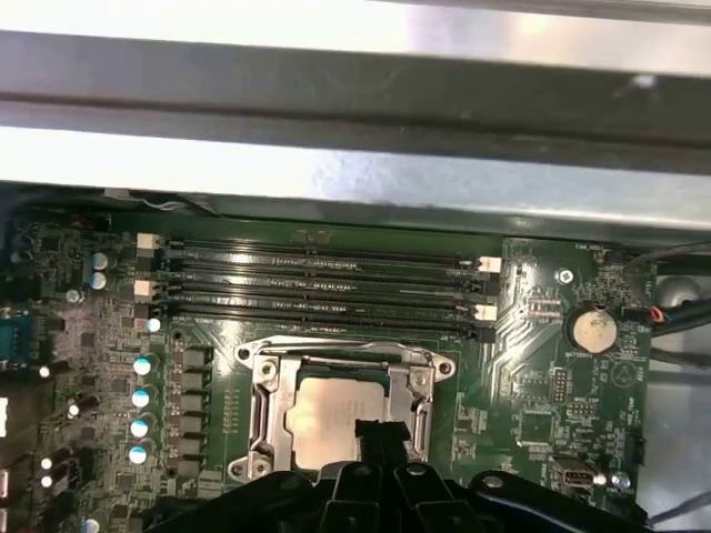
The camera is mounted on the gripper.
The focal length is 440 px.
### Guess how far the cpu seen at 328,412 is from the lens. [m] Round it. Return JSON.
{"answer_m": 0.20}

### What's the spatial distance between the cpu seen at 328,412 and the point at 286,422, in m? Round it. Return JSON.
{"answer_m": 0.02}

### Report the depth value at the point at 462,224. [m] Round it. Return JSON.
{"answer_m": 0.19}

